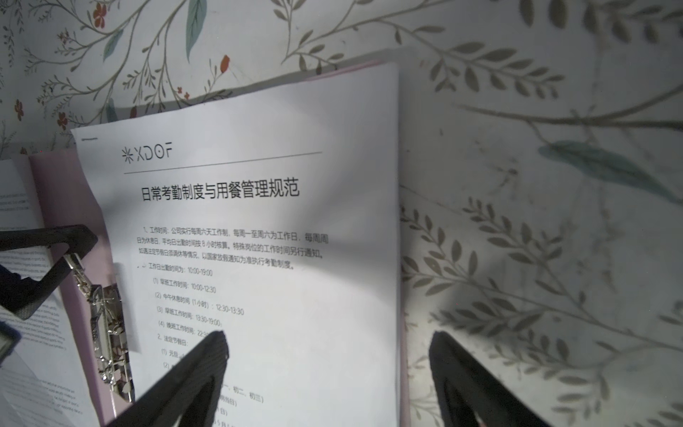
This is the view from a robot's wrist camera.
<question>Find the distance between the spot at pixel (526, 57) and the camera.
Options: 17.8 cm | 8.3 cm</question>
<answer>8.3 cm</answer>
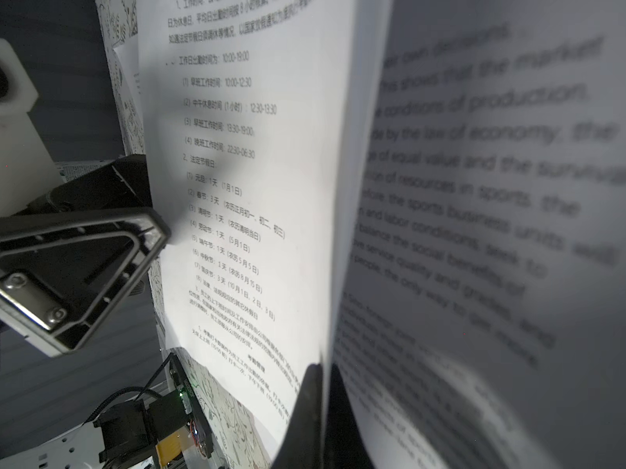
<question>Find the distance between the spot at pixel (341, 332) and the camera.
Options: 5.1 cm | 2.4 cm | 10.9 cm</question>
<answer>10.9 cm</answer>
